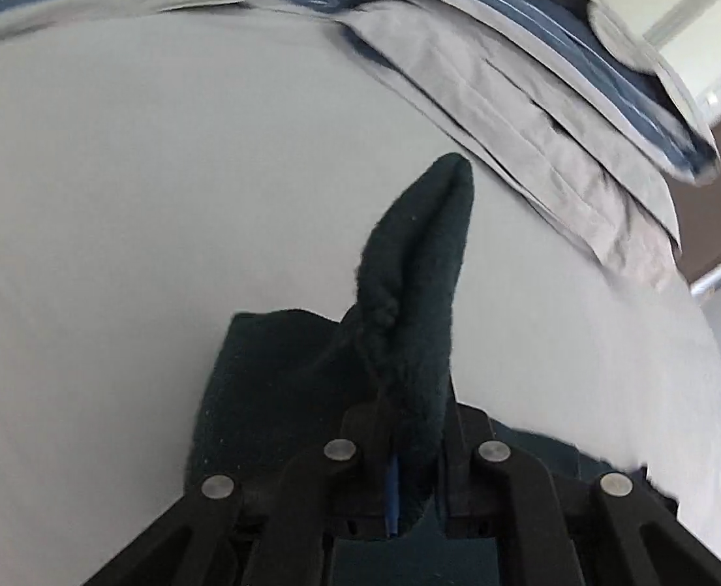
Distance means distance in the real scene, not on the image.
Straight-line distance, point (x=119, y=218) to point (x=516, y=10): 571 millimetres.
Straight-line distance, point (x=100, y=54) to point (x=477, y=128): 468 millimetres.
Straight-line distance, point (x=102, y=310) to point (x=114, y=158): 108 millimetres.
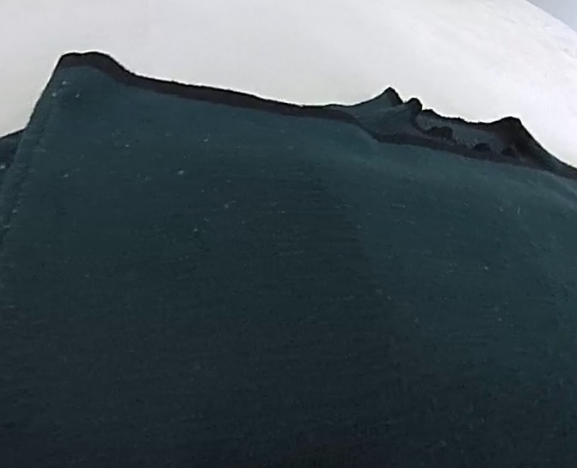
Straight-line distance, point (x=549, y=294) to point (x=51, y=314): 167 millimetres.
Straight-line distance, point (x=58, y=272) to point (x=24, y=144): 69 millimetres.
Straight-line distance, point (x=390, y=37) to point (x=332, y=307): 393 millimetres.
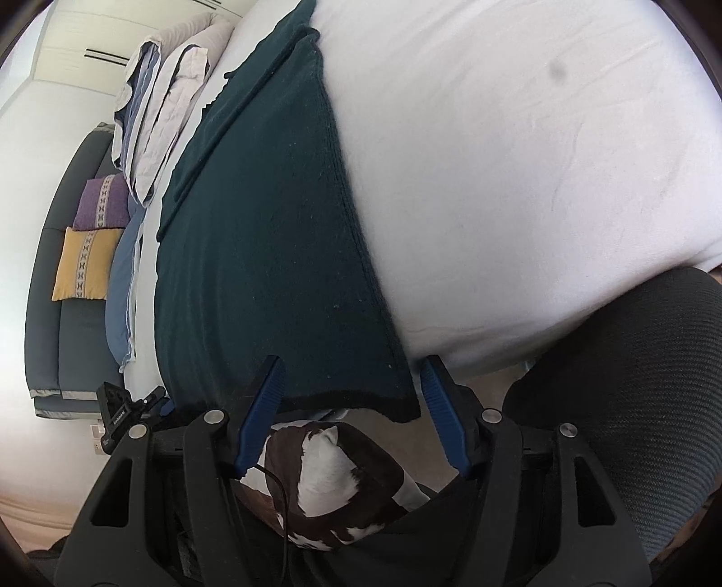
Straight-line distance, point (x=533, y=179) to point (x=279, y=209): 163 millimetres.
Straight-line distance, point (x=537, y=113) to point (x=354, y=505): 290 millimetres.
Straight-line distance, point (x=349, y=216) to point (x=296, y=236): 43 millimetres.
